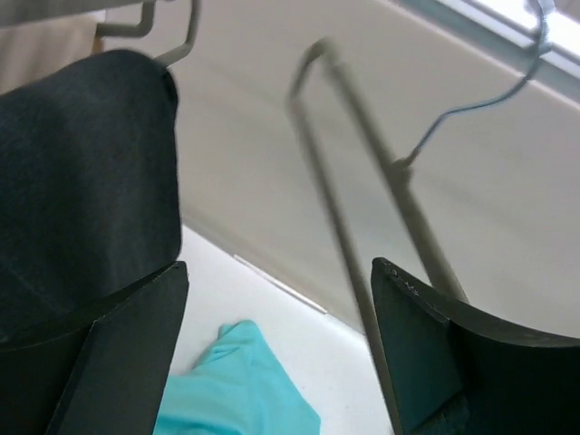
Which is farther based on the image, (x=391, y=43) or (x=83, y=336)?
(x=391, y=43)

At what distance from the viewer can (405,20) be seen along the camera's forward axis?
47.7cm

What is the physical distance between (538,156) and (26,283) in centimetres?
58.4

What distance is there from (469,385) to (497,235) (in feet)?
1.91

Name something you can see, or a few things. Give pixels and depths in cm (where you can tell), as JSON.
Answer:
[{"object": "black garment", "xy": [82, 180], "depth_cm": 21.6}, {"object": "hanger", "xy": [333, 209]}]

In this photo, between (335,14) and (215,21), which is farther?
(215,21)

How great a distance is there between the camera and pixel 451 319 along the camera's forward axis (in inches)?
3.22

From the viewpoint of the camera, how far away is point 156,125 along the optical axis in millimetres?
266

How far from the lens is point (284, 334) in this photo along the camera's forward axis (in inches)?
27.30

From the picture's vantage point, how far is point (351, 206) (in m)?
0.65

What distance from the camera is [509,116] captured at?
48.1 centimetres

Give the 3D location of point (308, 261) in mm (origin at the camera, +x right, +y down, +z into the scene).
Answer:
(35, 87, 757)

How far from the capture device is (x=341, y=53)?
525 millimetres

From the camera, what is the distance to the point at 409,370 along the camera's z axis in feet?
0.33

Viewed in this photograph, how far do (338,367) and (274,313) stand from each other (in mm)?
162

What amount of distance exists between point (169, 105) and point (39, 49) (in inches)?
3.76

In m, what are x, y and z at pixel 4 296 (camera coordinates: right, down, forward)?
(-0.149, 0.040, 0.183)

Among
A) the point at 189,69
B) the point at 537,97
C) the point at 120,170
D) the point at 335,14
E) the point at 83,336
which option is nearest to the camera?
the point at 83,336
